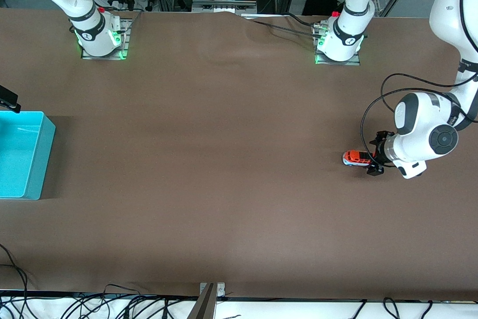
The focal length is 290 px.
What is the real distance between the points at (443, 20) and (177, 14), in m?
1.030
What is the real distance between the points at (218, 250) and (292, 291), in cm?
28.0
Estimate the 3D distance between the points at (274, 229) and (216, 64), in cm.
70.9
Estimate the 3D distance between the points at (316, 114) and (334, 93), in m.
0.130
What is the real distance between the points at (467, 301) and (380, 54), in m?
0.981
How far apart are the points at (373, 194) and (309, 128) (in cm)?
33.9
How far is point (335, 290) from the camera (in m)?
0.958
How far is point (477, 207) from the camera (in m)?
1.051
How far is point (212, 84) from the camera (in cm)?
120.9
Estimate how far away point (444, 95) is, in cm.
71.3
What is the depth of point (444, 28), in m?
0.633
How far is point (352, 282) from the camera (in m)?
0.968
